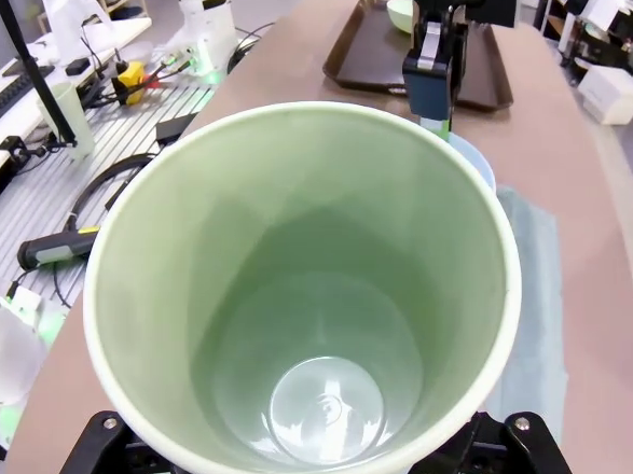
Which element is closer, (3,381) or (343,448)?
(343,448)

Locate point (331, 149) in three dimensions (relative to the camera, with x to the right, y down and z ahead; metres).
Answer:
(0.005, -0.026, 0.116)

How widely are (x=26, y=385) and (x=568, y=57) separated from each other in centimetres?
341.9

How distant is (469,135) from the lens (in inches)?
19.20

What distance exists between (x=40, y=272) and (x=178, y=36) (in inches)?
24.59

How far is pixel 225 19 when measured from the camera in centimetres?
79.1

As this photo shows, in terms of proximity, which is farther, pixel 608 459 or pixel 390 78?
pixel 390 78

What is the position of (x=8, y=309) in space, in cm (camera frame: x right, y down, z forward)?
(-43.1, 9.9, 41.9)

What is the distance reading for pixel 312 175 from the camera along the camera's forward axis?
0.123m

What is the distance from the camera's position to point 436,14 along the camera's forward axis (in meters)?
0.202

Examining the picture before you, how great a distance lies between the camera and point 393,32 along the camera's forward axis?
67.8 centimetres

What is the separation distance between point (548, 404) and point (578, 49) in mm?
3098

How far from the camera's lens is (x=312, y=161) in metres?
0.120

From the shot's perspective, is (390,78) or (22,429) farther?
(390,78)

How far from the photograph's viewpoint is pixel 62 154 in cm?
73.0

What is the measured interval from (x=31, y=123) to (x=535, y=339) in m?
1.031

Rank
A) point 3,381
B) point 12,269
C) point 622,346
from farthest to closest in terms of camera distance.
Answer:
point 12,269 → point 3,381 → point 622,346

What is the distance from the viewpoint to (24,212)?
63.2 cm

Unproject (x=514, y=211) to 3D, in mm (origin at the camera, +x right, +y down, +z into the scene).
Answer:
(207, -27, 373)

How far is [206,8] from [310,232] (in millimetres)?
816

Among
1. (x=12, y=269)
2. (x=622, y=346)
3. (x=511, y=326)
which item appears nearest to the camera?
(x=511, y=326)

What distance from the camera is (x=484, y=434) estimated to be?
0.292ft

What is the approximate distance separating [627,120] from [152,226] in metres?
2.974
